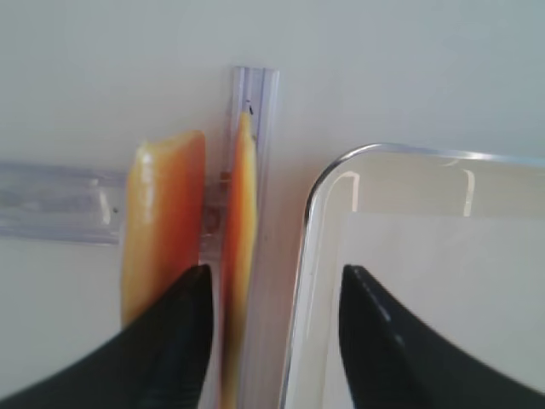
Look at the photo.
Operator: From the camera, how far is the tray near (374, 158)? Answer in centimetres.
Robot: 18.8 centimetres.
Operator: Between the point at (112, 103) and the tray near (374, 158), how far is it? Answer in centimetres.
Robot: 11.6 centimetres.
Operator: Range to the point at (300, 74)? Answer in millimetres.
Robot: 178 millimetres.
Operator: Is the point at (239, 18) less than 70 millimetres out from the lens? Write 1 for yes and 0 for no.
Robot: 0
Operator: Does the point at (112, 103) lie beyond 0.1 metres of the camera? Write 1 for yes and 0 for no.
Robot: 1
